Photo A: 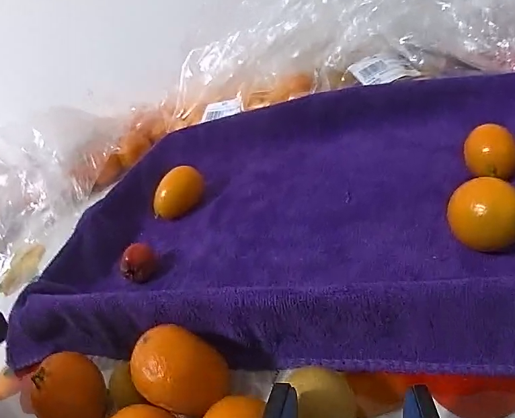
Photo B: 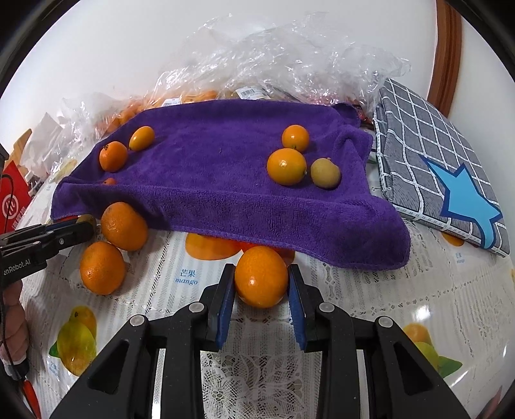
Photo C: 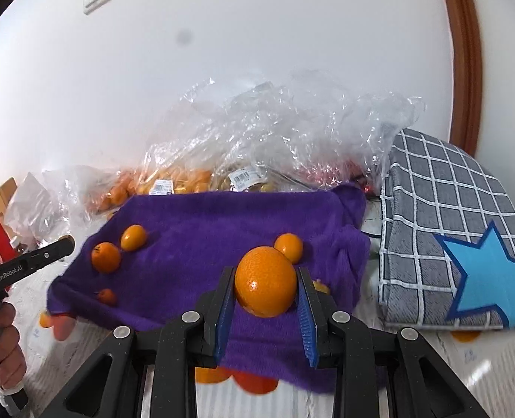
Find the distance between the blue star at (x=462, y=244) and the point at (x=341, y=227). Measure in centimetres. 15.6
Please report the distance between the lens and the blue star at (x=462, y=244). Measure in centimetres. 18.4
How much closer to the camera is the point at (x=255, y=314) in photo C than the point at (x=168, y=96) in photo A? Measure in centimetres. 38.1
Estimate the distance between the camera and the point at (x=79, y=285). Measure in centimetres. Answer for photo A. 26.7
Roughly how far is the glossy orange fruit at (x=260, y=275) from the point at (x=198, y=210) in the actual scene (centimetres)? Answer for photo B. 6.4
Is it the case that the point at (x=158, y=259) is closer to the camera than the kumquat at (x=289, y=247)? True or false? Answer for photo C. false
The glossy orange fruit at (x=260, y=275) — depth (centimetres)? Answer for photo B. 10.0
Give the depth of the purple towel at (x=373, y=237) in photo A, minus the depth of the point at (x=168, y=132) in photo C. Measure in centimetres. -21.0
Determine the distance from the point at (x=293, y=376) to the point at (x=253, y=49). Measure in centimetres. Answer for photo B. 46.3
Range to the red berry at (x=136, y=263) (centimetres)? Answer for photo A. 24.9
